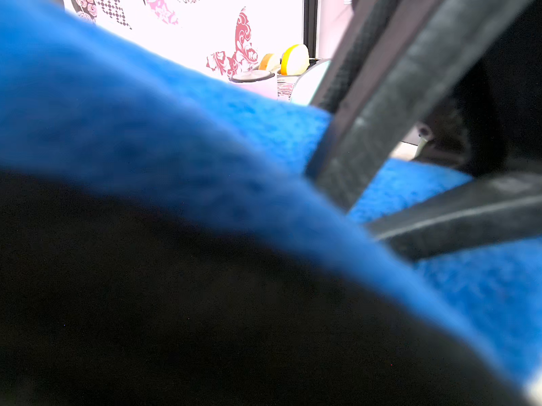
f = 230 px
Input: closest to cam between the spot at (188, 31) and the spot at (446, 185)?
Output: spot at (446, 185)
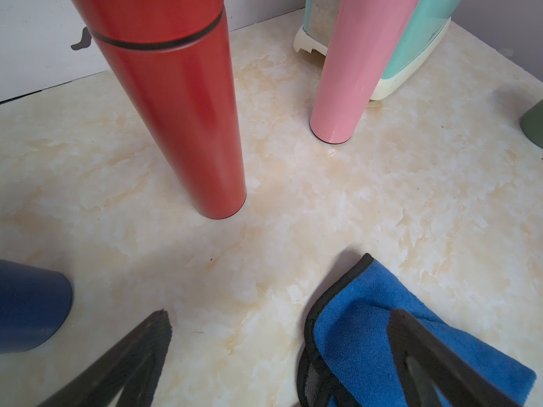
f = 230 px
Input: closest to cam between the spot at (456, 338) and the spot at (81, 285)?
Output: spot at (456, 338)
